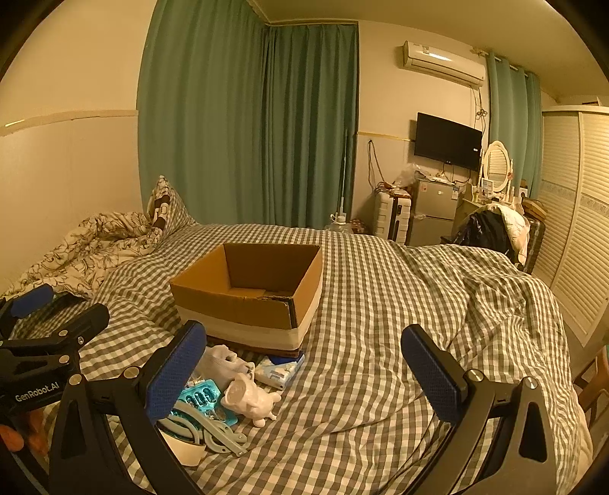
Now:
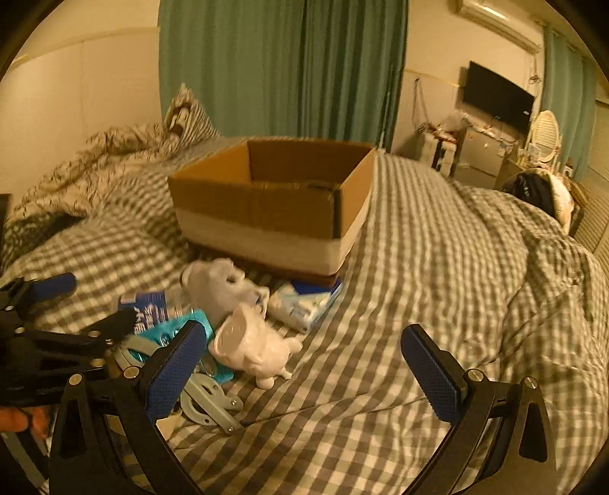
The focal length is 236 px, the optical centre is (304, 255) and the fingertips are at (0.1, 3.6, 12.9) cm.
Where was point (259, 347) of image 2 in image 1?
[255, 398]
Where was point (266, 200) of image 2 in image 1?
[245, 306]
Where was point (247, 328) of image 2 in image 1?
[246, 387]
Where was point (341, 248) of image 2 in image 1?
[299, 333]
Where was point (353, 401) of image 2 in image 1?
[317, 427]
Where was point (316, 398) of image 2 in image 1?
[294, 428]
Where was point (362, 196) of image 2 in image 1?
[312, 292]
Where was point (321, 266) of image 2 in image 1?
[287, 345]
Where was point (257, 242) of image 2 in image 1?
[241, 332]
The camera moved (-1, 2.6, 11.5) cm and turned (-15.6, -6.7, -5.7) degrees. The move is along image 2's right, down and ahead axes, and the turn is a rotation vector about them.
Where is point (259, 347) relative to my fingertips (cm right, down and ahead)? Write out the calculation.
Match in image 1: (255, 398)
Lens distortion: too large to triangulate
Estimated depth ≈ 15.2 cm
Right of the camera ≈ -3.1 cm
Down from the camera ≈ 6.4 cm
From the fingertips = (right, down, depth) − fingertips = (-3.1, 6.4, 15.2) − (0.1, 3.6, 12.9) = (-3.2, 2.8, 2.3) cm
Between the fingers? no
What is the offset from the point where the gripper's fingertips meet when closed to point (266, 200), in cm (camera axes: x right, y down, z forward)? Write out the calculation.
Match in image 1: (245, 306)
Lens distortion: too large to triangulate
Estimated depth ≈ 19.8 cm
Right of the camera ≈ -3.2 cm
Down from the camera ≈ -4.8 cm
From the fingertips = (right, down, depth) − fingertips = (-3.2, -4.8, 19.8) − (0.1, 3.6, 12.9) = (-3.3, -8.4, 6.9) cm
Between the fingers? no
